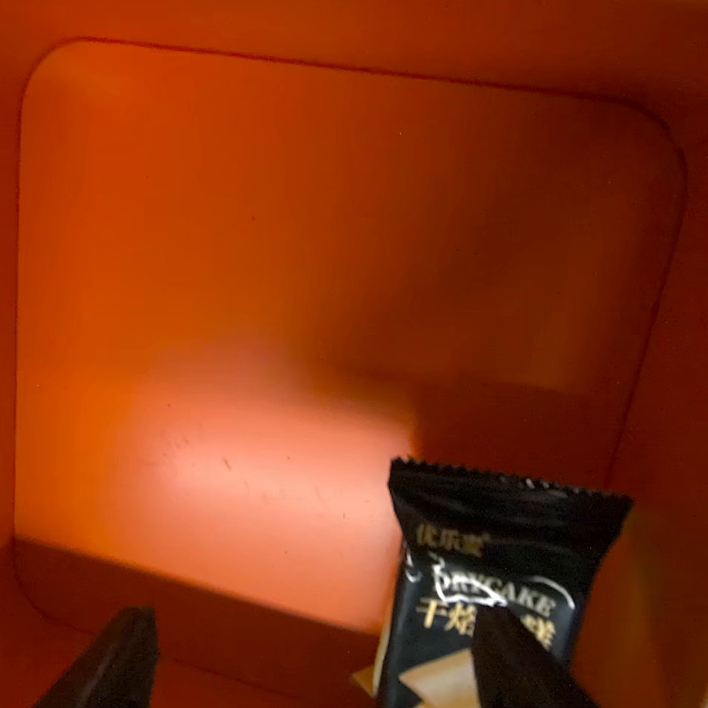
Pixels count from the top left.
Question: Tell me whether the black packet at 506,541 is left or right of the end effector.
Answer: right

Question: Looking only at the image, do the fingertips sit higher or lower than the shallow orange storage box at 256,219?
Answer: lower

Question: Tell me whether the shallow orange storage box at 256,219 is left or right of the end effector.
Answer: left

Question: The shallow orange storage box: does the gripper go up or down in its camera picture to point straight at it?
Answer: up

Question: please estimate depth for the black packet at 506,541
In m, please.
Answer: around 0.115m

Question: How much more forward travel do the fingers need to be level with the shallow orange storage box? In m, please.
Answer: around 0.079m

